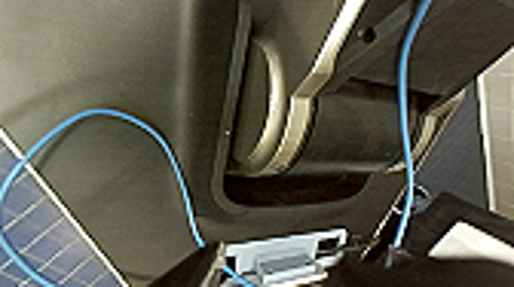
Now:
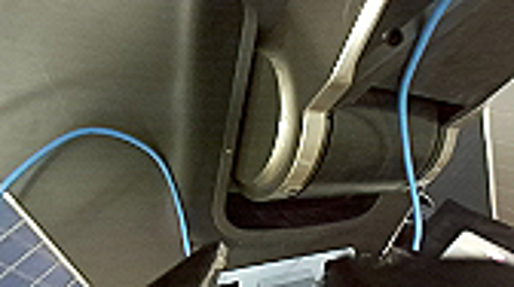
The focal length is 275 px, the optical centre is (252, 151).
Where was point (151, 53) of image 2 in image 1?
[156, 45]
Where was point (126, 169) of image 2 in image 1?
[135, 149]
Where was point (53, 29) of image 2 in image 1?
[71, 23]
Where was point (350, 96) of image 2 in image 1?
[332, 84]
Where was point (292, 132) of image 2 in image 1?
[280, 115]
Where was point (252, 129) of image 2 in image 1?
[247, 113]
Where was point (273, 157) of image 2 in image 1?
[264, 137]
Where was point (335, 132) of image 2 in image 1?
[319, 115]
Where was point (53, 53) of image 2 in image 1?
[71, 45]
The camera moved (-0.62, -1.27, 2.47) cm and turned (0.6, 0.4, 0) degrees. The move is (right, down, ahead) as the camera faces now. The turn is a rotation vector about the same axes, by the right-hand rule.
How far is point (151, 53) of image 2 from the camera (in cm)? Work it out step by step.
Same point in image 1: (156, 45)
Lens distortion: small
Without the rotation = (156, 45) rotated by (-0.6, -0.4, 0) degrees = (154, 48)
Shift in y = 48 − 53 = -5 px, too small to triangulate
Estimated depth ≈ 21.1 cm
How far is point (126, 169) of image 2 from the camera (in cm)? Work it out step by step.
Same point in image 1: (135, 149)
Lens distortion: small
Without the rotation = (135, 149) rotated by (-0.6, -0.4, 0) degrees = (133, 152)
Shift in y = 152 − 169 = -17 px
Pixels from centre = 152 − 151 = 1 px
Depth = (focal length × move down − pixels from centre × move ahead) / shift = (275 × (-1.27) − 1 × 2.47) / (-17) = (-349.25 − 2.47) / (-17) = -351.72 / (-17) = 20.7 cm
